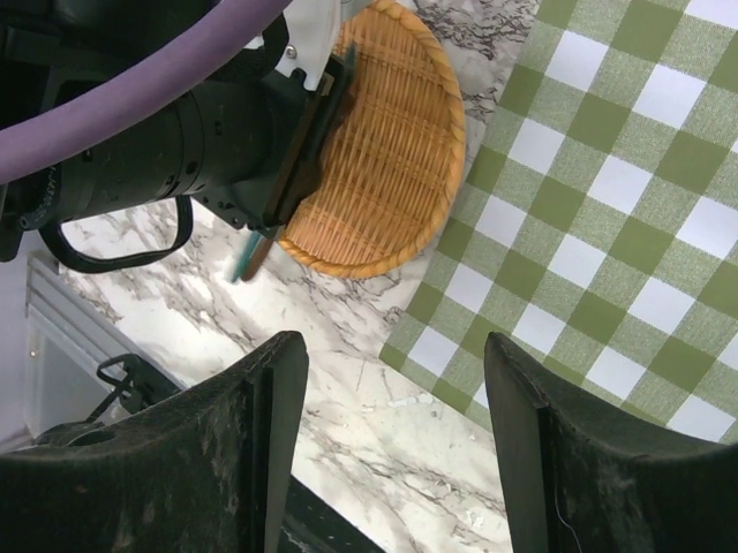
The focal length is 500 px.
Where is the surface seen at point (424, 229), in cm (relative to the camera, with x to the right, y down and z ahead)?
(3.4, -2.8, 30.1)

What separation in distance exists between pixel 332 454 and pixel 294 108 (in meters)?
0.295

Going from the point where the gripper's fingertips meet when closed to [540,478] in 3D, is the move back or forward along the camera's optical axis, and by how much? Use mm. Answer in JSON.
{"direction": "back", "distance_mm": 70}

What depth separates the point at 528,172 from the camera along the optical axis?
11.05 inches

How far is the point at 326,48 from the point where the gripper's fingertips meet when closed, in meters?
0.146

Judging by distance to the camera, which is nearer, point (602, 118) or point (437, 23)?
point (602, 118)

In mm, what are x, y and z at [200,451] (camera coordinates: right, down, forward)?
(-25, 26, 77)

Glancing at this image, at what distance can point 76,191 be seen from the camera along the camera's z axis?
6.57 inches

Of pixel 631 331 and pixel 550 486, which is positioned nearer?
pixel 550 486

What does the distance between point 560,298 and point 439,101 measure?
134 mm

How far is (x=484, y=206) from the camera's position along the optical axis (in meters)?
0.300

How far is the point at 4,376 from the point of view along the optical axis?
26.59 inches

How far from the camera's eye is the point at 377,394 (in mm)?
381

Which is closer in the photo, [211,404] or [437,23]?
[211,404]

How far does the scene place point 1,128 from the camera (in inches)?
5.83

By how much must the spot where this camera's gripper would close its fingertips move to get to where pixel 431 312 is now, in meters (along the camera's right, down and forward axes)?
(0.034, 0.004, 0.180)

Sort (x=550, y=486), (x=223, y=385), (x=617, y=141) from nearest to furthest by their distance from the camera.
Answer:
(x=550, y=486)
(x=223, y=385)
(x=617, y=141)

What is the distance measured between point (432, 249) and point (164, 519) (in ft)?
0.894

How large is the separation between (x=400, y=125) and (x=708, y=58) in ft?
0.541

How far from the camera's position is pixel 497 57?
27.9 cm

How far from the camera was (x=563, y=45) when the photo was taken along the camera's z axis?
25.6 cm

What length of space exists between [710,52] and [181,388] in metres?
0.508

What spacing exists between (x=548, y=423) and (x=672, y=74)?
23.1 centimetres

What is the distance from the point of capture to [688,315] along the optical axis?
0.250 meters

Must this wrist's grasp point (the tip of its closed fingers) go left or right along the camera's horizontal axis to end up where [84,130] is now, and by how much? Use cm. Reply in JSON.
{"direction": "left", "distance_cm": 7.1}

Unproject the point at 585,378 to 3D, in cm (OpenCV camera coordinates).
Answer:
(12.9, 6.1, 28.8)

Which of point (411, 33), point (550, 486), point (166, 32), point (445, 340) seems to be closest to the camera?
point (550, 486)
